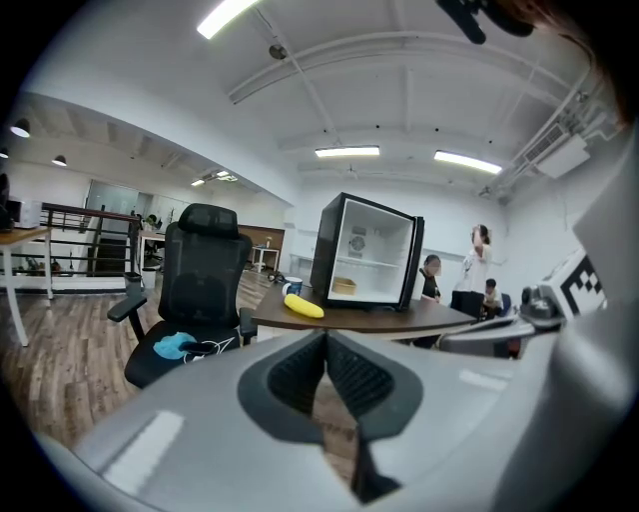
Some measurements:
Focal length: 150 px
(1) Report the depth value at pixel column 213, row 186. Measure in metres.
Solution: 4.490 metres
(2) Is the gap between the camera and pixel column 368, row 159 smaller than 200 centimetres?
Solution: No
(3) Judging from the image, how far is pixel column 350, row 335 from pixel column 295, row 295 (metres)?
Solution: 0.503 metres
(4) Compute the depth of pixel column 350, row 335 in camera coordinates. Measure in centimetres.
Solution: 9.4 centimetres
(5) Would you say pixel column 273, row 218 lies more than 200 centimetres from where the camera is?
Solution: Yes
